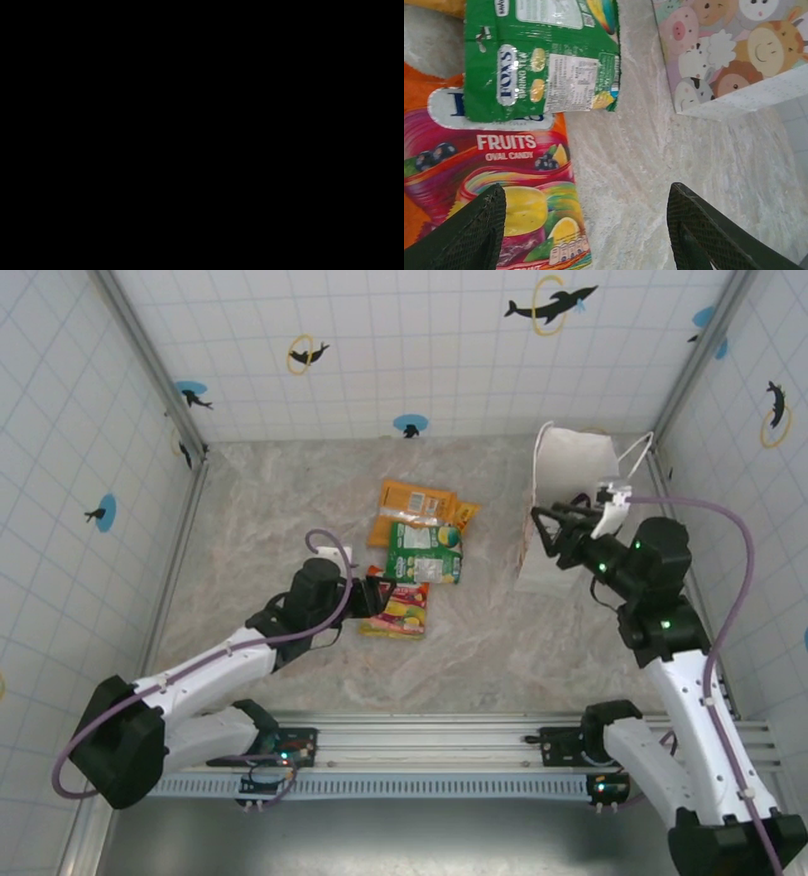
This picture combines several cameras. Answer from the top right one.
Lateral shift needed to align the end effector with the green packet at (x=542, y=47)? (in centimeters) 3.3 cm to the left.
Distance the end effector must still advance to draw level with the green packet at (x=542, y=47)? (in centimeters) Approx. 13.8 cm.
